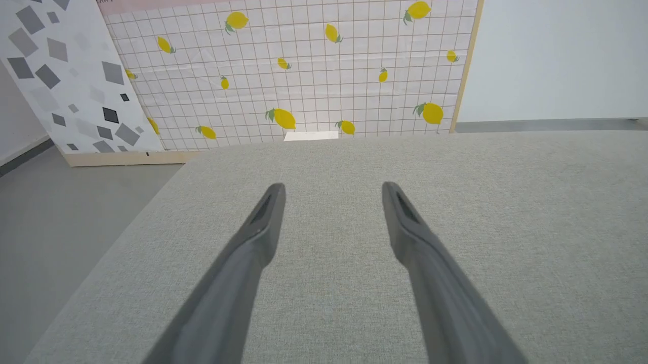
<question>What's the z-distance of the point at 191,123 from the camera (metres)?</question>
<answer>1.043 metres</answer>
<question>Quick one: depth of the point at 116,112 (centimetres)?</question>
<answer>102.3 centimetres</answer>
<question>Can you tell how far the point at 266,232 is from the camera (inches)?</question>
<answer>3.3 inches</answer>
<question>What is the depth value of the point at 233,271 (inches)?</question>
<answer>2.7 inches</answer>
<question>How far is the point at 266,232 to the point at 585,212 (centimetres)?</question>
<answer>40.6 centimetres</answer>
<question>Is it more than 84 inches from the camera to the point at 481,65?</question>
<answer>nope</answer>
